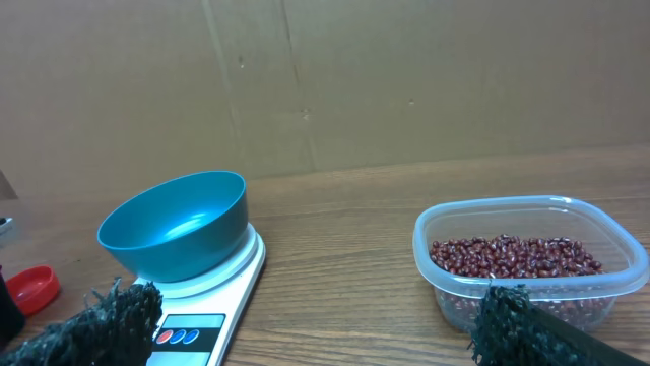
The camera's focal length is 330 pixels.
(1) What is the distance between pixel (401, 84) and pixel (569, 315), measured point to point, in inches? Answer in JSON.
Solution: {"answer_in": 16.4}
(2) What's the camera-distance offset of pixel (401, 84) beyond pixel (569, 315), in inches? Answer in JSON.
Solution: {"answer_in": 12.7}
(3) When you look at this photo, can you tell me which of the two, pixel (536, 144) or pixel (278, 308), is positioned farther away from the camera that took it? Answer in JSON.
Solution: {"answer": "pixel (536, 144)"}
(4) Looking at this photo, what's the depth of pixel (412, 300), in inches? Answer in JSON.
Solution: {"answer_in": 12.7}
(5) Compute the depth of pixel (400, 271) in camera coordinates. (Unit: inches) Answer in JSON.
Solution: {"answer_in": 14.3}
